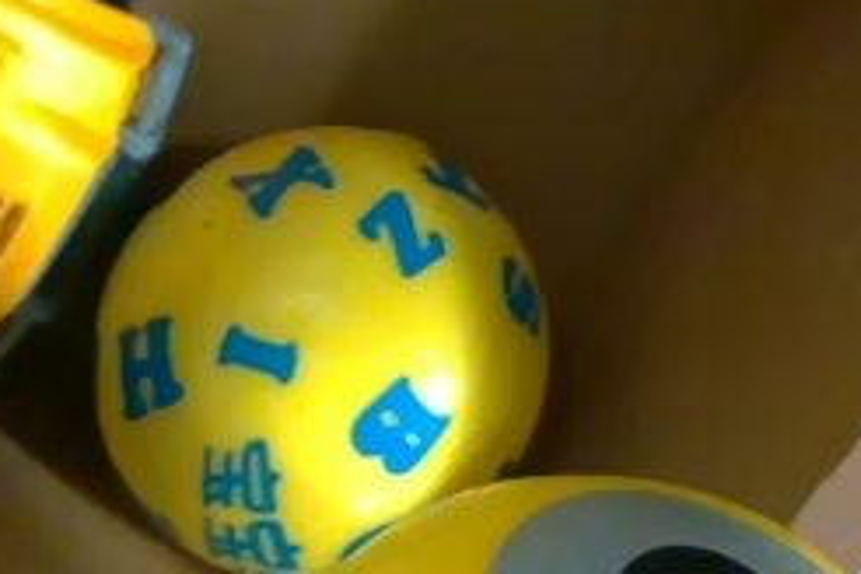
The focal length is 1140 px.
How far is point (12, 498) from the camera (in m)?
0.149
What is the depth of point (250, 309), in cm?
14.0
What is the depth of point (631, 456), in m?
0.170
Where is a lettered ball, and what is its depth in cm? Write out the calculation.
Location: (327, 316)
Endpoints: (110, 454), (513, 228)
Span in the image = sqrt((513 - 110)^2 + (454 - 228)^2) = 462 px
Real span ≈ 6.0 cm
Distance from the camera = focal length * real span / span in the image = 1140 * 6.0 / 462 = 14.8 cm
